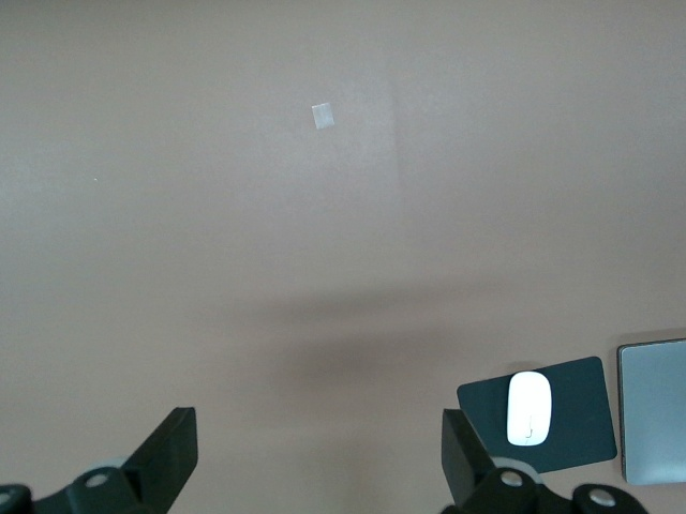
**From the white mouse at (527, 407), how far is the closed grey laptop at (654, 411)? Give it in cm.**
roughly 18.2 cm

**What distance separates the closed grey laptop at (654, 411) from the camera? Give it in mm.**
roughly 581 mm

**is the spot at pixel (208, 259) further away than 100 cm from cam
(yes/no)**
no

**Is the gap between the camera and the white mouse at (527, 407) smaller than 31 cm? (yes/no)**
no

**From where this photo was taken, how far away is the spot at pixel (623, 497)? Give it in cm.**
roughly 9.4 cm

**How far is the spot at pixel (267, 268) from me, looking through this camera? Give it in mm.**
roughly 582 mm

